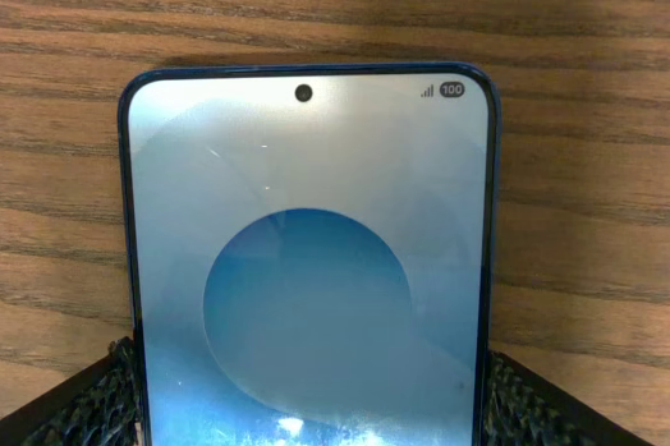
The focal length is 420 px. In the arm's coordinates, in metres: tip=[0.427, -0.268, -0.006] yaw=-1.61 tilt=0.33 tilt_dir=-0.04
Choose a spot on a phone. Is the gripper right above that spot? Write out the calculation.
Phone: at (307, 256)
Where the gripper would land: (305, 377)
Error right in the picture ≈ 0.000 m
Error up in the picture ≈ 0.029 m
Picture right, in the arm's axes = (cos(yaw), sin(yaw)) = (cos(-1.61), sin(-1.61)) = (-0.039, -0.999)
Picture up, in the arm's axes = (-sin(yaw), cos(yaw)) = (0.999, -0.039)
Move = error right × picture right + error up × picture up = 0.000 × (-0.039, -0.999) + 0.029 × (0.999, -0.039) = (0.029, -0.001) m
New position = tip + move = (0.427, -0.268) + (0.029, -0.001) = (0.456, -0.269) m
Distance to move = √(0.029² + (-0.001)²) = 0.029 m
Lined up (within 0.02 m)? 0.029 ≥ 0.02, so no
